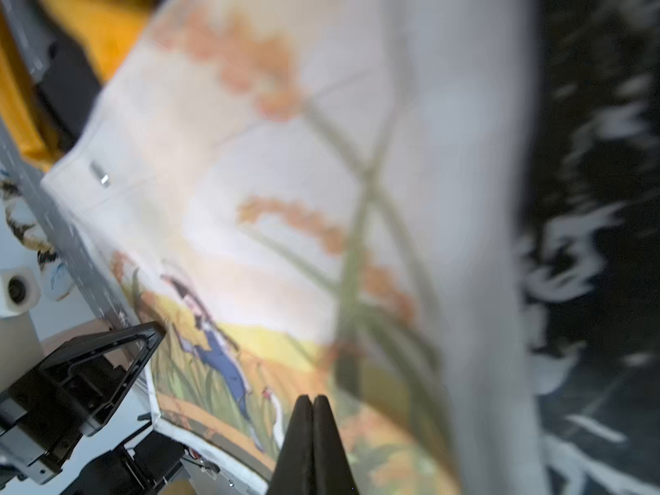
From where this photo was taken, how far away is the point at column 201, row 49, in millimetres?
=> 60
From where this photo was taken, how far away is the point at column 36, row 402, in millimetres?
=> 184
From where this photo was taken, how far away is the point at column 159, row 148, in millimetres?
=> 77
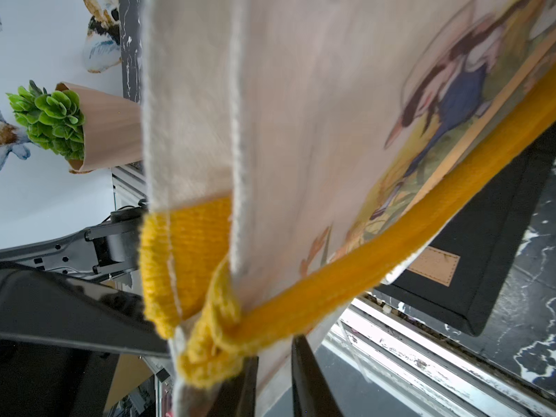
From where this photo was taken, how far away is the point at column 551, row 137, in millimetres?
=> 172
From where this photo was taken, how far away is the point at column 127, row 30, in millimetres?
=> 454
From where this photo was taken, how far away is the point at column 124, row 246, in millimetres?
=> 329
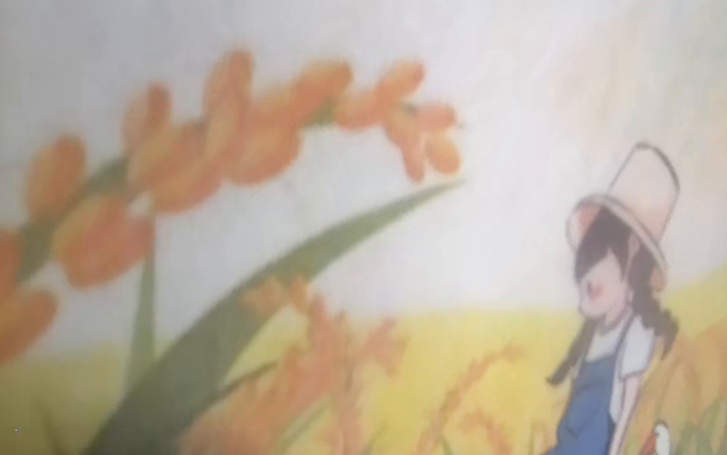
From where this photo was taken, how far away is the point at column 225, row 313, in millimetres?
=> 80
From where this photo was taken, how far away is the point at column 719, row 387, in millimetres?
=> 194
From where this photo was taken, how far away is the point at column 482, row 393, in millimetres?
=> 122
